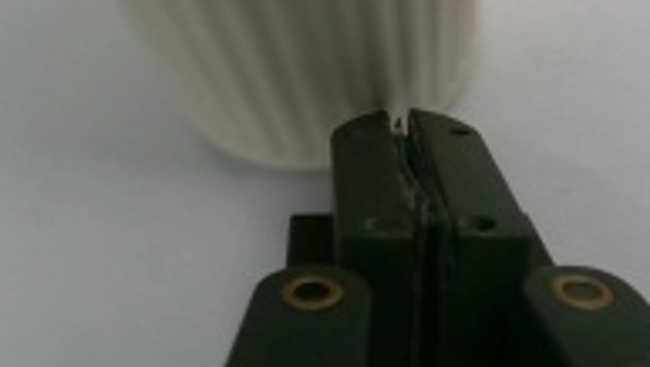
distant one of point (490, 260), point (186, 274) ... Point (186, 274).
distant one of point (426, 294), point (8, 75) ... Point (8, 75).
depth at point (432, 254) ... 77 mm.
spatial distance point (8, 75) to point (490, 260) ... 105 mm.
measured distance point (382, 281) to point (426, 149) ... 21 mm.
point (432, 254) to point (426, 294) dist ... 4 mm.
